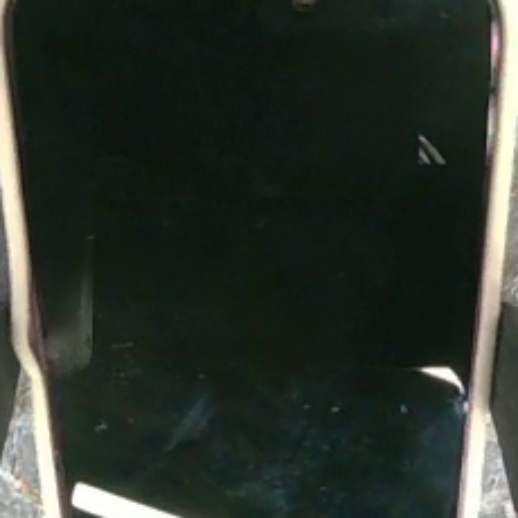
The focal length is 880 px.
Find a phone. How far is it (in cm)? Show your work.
Position in the image: (248, 311)
Edges: (12, 324), (496, 324)
Apparent size = 496 - 12 = 484 px
Physical size ~ 7.5 cm
Depth = focal length * physical size / apparent size = 880 * 7.5 / 484 = 13.6 cm
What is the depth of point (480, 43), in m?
0.12
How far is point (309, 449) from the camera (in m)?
0.14
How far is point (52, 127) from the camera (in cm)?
12.6
